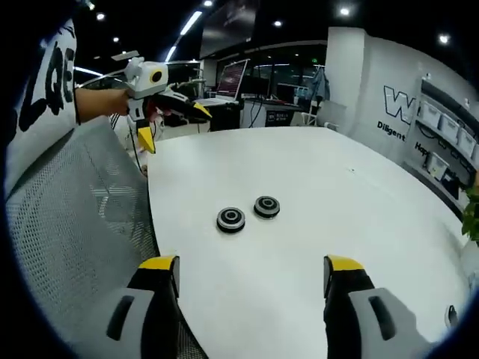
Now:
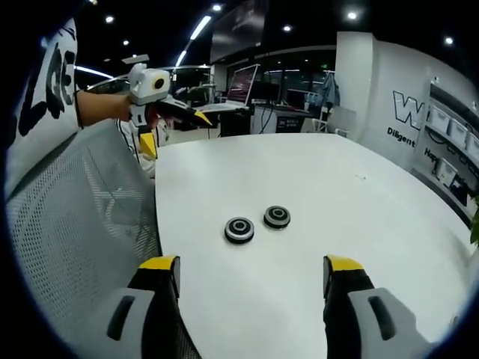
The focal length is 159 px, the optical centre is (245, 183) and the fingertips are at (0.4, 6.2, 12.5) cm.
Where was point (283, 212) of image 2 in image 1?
[272, 201]
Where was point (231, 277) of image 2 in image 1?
[225, 266]
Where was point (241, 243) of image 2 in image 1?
[232, 232]
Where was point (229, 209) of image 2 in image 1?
[220, 201]
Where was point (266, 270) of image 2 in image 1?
[258, 258]
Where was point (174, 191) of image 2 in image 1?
[168, 185]
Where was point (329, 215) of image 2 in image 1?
[319, 205]
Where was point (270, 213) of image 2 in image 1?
[260, 203]
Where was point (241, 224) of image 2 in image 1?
[232, 213]
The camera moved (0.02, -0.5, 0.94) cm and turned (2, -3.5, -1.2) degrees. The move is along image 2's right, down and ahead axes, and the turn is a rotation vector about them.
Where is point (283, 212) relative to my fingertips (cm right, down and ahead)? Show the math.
Match in image 1: (272, 201)
Lens distortion: small
With the camera's turn undone = (272, 201) rotated by (-2, 3.5, 1.2) degrees = (282, 208)
Shift in y = 208 - 212 = -4 px, too small to triangulate
Depth by eye ≈ 25.1 cm
Right of the camera = (x - centre x) · depth / focal length = (283 - 245) · 25.1 / 159 = 6.0 cm
Down from the camera = (y - centre y) · depth / focal length = (212 - 183) · 25.1 / 159 = 4.6 cm
Offset = (right, down, depth) - fingertips = (6.0, 4.6, 25.1) - (0.4, 6.2, 12.5) = (5.6, -1.6, 12.6) cm
Would the fingertips close on that exact spot? no
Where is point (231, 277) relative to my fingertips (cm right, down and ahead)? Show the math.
Match in image 1: (225, 266)
Lens distortion: too large to triangulate
Depth by eye ≈ 17.0 cm
Right of the camera ≈ -1.7 cm
Down from the camera ≈ 11.6 cm
Offset = (right, down, depth) - fingertips = (-1.7, 11.6, 17.0) - (0.4, 6.2, 12.5) = (-2.1, 5.4, 4.5) cm
Would the fingertips close on that exact spot? no
